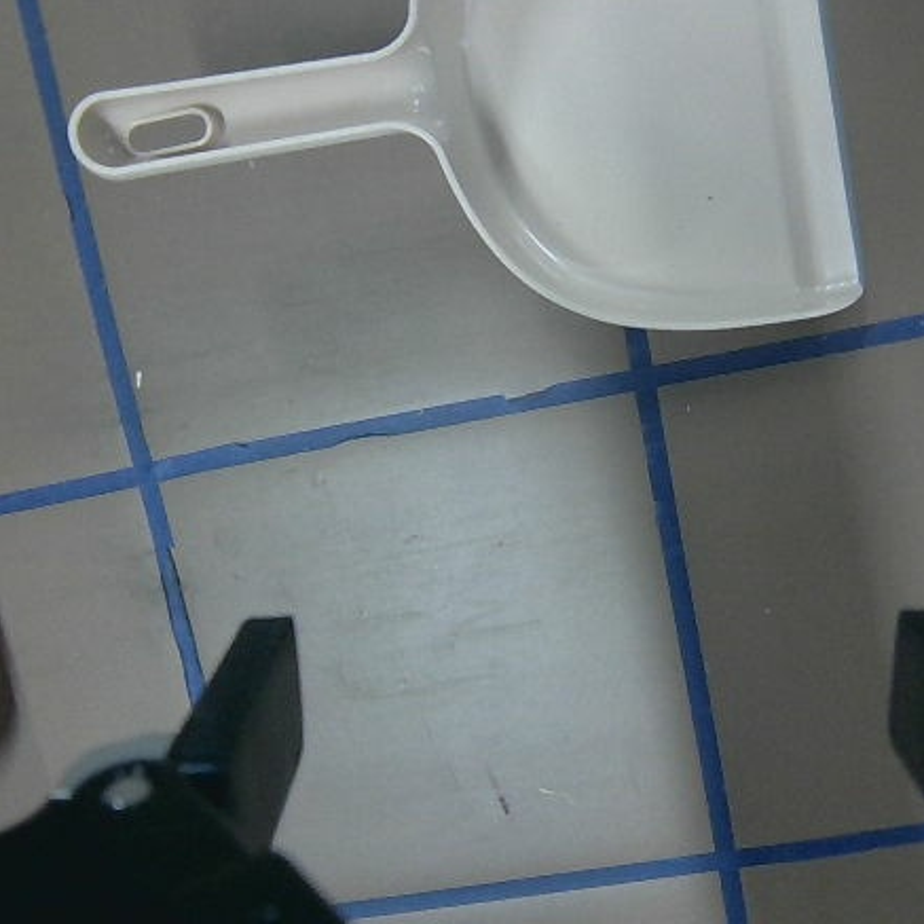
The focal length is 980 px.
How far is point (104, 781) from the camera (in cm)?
9.8
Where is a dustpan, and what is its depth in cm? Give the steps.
Position in the image: (654, 123)
Opposite edges: (70, 120), (838, 120)
Size in the image = 838 − 70 = 768 px
Physical size ≈ 30.6 cm
Distance = focal length × physical size / size in the image = 980 × 30.6 / 768 = 39.0 cm
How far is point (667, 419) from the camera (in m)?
0.44
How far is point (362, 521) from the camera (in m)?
0.46
